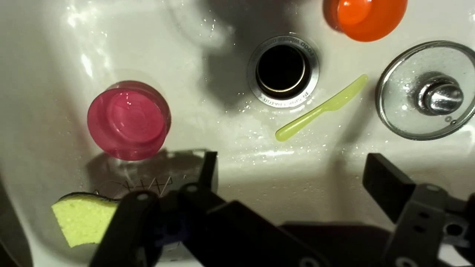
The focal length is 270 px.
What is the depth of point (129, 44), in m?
0.416
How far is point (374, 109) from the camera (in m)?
0.441
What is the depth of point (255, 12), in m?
0.397
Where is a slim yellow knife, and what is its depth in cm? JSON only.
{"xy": [332, 105], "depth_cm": 44.6}
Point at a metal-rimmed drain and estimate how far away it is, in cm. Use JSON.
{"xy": [284, 66], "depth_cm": 43.4}
